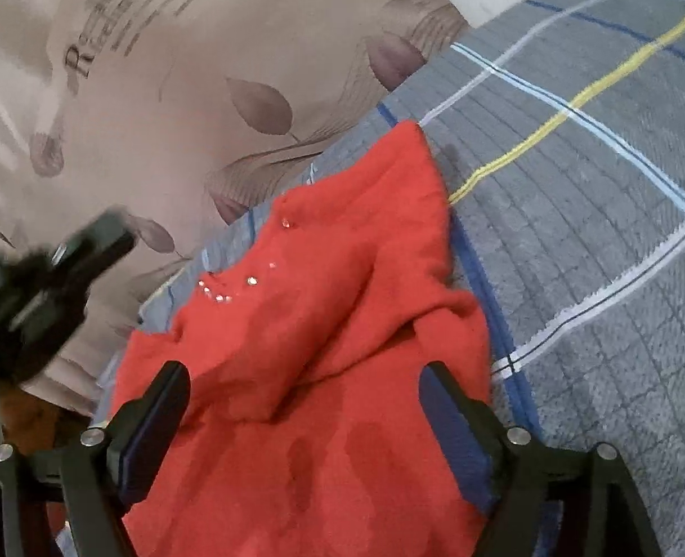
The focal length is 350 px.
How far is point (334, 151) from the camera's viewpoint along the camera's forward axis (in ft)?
1.15

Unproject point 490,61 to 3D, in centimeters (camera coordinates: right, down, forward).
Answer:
(13.3, -18.3, 23.5)

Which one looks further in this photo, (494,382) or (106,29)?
(106,29)

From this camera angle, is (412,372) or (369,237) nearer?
(412,372)

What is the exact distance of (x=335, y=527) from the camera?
11.5cm

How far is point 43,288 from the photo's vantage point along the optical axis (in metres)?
0.12

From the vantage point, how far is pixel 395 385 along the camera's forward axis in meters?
0.14

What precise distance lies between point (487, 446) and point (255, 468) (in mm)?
138

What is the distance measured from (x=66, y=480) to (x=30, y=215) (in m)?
0.60

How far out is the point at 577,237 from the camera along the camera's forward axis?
123 mm

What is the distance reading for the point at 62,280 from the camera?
13.2 cm

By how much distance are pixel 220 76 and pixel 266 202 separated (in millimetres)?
164

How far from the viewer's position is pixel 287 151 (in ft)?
1.25

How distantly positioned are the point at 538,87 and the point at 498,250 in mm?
137

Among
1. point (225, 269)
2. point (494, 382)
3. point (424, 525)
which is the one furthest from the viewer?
point (225, 269)

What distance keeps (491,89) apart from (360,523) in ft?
0.94

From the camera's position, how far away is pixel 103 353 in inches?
27.01

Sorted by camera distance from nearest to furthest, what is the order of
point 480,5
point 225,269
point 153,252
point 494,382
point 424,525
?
point 424,525, point 494,382, point 480,5, point 225,269, point 153,252

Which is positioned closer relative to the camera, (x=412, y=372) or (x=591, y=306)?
(x=591, y=306)

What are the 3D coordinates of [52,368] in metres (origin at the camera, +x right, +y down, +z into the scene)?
(-0.778, 0.255, 0.671)

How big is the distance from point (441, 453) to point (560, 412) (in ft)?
0.15

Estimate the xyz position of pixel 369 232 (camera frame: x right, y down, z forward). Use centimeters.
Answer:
(1.6, -2.7, 20.0)

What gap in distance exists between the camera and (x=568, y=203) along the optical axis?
134mm
